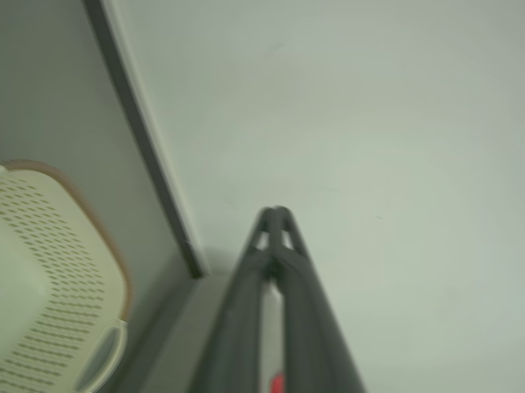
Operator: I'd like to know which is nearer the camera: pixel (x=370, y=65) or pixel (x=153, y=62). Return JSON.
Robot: {"answer": "pixel (x=370, y=65)"}
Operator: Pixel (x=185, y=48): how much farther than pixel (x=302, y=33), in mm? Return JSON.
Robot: {"answer_mm": 65}
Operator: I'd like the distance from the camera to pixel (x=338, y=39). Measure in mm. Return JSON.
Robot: {"answer_mm": 417}
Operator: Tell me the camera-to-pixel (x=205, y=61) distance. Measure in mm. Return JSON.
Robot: {"answer_mm": 492}
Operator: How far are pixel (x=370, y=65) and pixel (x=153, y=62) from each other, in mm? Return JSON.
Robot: {"answer_mm": 390}
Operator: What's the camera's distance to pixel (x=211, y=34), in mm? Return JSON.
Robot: {"answer_mm": 470}
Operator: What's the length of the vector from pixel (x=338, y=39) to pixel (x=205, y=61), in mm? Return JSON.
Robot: {"answer_mm": 231}
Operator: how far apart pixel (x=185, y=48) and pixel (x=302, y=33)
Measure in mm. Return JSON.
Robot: {"answer_mm": 212}
